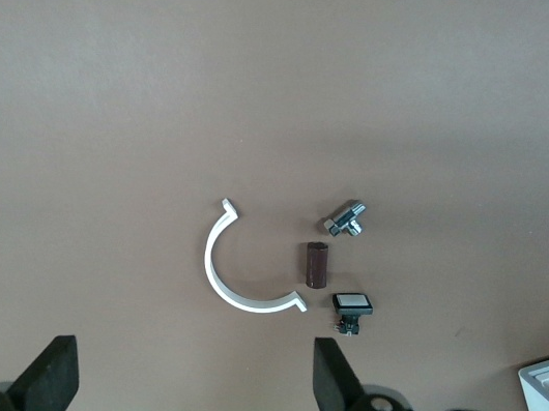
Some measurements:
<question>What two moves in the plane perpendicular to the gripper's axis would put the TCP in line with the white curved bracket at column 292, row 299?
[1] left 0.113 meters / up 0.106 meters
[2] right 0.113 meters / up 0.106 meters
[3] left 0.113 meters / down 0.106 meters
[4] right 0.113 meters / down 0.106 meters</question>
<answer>4</answer>
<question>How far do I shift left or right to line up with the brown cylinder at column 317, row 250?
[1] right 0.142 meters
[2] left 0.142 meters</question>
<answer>1</answer>
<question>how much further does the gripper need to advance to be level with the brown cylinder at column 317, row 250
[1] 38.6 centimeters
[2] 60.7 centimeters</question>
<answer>1</answer>
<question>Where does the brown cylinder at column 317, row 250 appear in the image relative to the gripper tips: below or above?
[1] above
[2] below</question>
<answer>1</answer>
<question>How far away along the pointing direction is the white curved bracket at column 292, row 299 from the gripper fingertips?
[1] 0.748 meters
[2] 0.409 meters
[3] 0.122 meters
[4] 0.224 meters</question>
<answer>2</answer>
